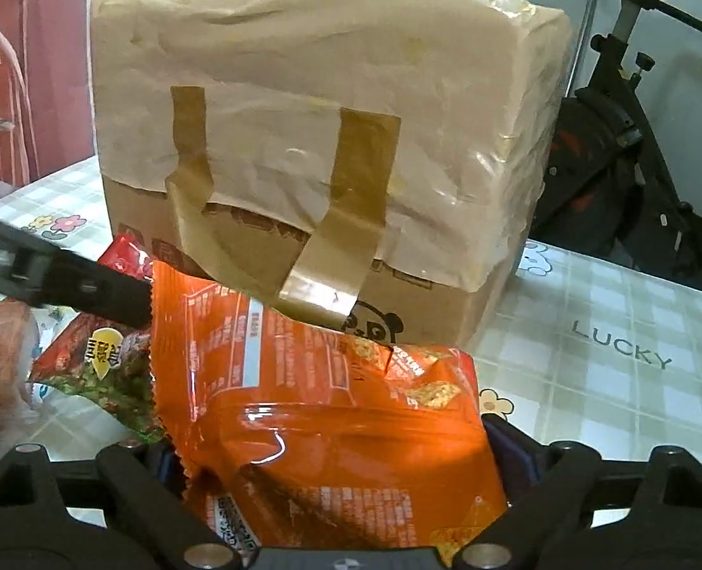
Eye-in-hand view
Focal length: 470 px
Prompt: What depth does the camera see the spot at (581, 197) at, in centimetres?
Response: approx. 121.2 centimetres

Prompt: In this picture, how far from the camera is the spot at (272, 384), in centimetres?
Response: approx. 10.9 centimetres

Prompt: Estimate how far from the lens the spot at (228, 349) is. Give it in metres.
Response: approx. 0.115 metres

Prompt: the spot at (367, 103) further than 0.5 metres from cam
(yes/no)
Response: no

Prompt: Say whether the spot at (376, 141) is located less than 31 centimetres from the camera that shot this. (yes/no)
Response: yes

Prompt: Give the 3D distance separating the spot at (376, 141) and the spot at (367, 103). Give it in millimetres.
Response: approx. 16 millimetres

